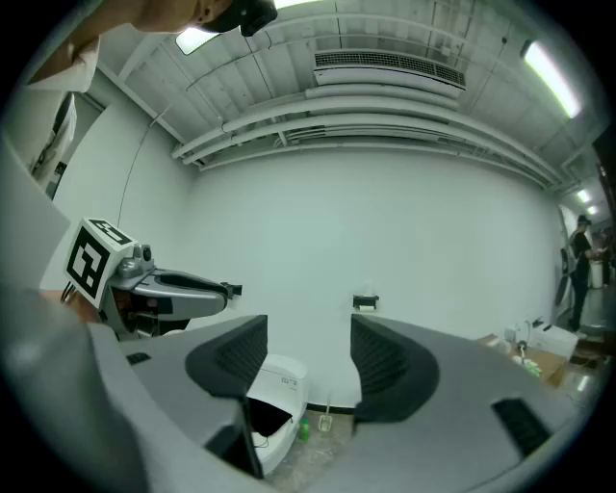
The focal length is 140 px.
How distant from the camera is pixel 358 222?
1.09 metres

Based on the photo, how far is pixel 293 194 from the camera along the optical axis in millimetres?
1275

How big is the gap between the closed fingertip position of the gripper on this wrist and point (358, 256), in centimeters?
100.4

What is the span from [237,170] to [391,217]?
5.611 feet

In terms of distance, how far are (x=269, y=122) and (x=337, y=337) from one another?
6.438ft

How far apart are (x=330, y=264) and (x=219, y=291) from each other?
36.52 inches

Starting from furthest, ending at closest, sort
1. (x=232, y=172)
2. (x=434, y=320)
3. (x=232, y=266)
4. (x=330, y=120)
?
(x=232, y=172) → (x=232, y=266) → (x=330, y=120) → (x=434, y=320)

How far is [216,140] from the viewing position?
4.219ft

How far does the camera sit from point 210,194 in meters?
1.55

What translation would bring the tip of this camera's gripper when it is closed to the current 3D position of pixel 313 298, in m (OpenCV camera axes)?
(0.042, 0.351, 0.930)

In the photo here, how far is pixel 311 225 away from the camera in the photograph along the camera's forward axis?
1.17 m

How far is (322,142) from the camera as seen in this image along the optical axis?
1316 mm

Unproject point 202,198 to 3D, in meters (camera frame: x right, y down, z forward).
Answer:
(-1.349, -0.581, 1.572)

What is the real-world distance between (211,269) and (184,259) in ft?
1.73

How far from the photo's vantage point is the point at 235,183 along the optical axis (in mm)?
1482

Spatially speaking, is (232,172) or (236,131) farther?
(232,172)

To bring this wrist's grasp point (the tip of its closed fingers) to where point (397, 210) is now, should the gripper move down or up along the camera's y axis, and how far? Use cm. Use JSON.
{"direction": "up", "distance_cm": 32.6}

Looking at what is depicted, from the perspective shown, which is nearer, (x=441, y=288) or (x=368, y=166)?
(x=441, y=288)

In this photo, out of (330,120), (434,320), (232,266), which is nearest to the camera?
(434,320)

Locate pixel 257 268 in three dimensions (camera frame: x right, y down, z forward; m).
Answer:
(-0.433, 0.202, 1.187)

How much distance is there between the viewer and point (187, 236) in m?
1.49

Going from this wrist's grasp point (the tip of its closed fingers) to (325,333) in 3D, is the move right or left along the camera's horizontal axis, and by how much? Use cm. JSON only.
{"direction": "right", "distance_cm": 13.3}

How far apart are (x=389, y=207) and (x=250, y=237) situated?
121.6 cm

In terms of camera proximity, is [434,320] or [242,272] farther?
[242,272]

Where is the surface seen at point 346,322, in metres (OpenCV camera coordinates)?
(0.274, 0.555, 0.948)

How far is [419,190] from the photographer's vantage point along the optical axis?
40.94 inches

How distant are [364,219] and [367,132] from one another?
35.35 inches
